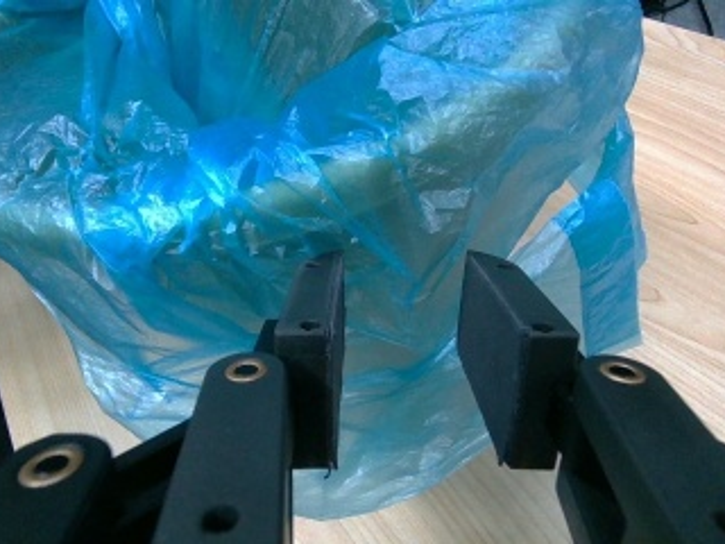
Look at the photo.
**Question:** From where this photo was taken, how far away is point 556,332?
**Answer:** 0.074m

**Question:** Please give distance of point 708,295 from point 501,386.
**Answer:** 0.259m

**Question:** Depth difference? point 492,483 vs. point 293,329.
**Answer:** 0.166m

**Question:** how far apart point 492,483 and point 293,329
**Answer:** 0.205m

